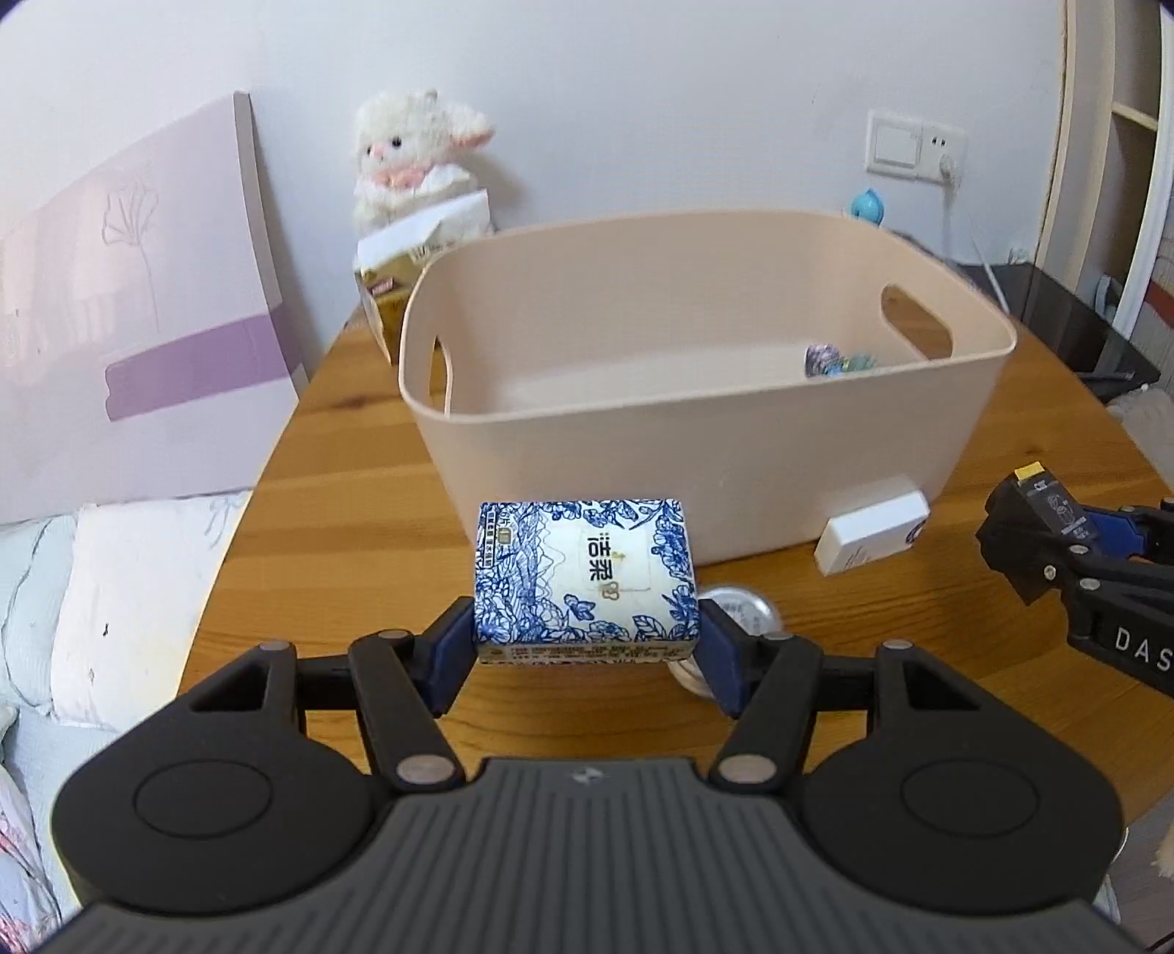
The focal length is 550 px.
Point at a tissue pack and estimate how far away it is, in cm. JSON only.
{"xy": [585, 580], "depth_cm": 14.3}
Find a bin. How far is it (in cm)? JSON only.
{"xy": [705, 470], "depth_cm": 20.7}
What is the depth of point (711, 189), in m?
0.615
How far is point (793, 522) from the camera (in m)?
0.247
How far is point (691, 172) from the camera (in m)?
0.599
